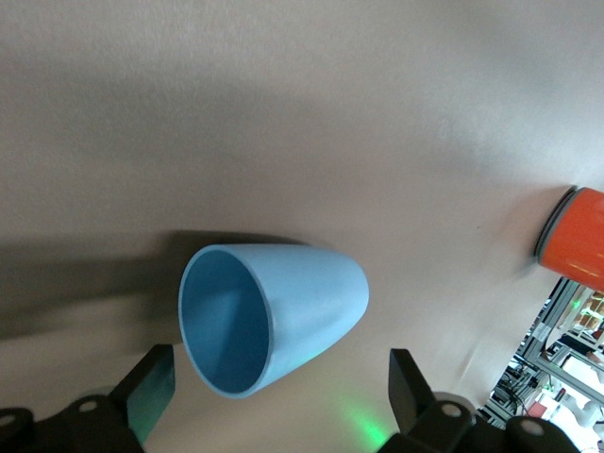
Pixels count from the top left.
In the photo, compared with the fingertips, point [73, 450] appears lower.
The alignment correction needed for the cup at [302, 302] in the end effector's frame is 0.009 m right and 0.023 m up.
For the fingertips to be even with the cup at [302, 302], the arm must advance 1 inch.
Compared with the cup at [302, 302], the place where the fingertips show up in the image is lower.
